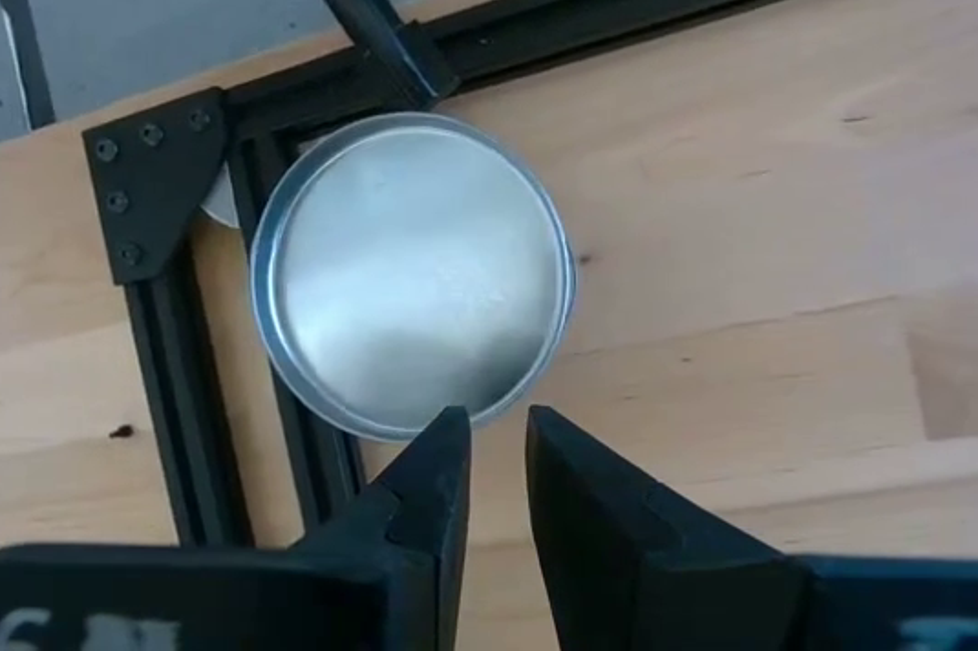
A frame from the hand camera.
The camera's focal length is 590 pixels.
Query: Say how far the tool tip is from the can near column 410, row 269. In inches, please.
Result: Approximately 1.5 inches.
